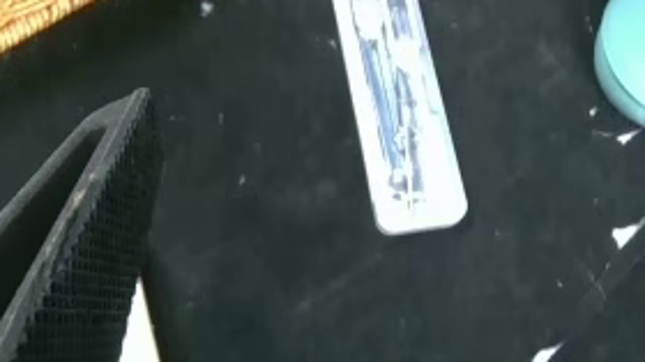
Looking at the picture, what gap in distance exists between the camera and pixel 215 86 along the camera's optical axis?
1.016 feet

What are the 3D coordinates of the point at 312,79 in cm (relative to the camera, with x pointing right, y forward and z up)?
(-0.4, 31.5, 4.3)

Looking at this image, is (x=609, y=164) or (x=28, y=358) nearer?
(x=28, y=358)

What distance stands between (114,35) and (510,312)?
0.644 ft

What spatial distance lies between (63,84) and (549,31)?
0.701ft

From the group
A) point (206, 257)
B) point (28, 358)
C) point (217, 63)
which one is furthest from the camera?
point (217, 63)

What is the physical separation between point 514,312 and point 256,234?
0.11m

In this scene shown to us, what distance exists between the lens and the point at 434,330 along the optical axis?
287 mm

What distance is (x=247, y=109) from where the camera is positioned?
30.8cm

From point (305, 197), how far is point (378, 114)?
0.05m

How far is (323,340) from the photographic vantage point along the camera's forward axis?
281mm

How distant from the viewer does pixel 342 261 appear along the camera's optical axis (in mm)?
292

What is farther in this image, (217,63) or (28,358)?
(217,63)

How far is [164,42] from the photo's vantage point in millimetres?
313

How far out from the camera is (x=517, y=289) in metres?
0.30

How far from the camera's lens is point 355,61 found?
12.47 inches

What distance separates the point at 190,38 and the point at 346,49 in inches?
2.61

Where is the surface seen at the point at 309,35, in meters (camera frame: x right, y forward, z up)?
(-0.005, 0.322, 0.063)

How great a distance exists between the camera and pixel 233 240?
29.0 centimetres

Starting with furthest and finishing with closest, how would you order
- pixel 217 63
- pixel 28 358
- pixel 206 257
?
1. pixel 217 63
2. pixel 206 257
3. pixel 28 358

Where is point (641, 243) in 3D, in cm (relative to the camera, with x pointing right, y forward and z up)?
(13.5, 30.8, -2.6)

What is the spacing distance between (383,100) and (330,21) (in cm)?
4.4
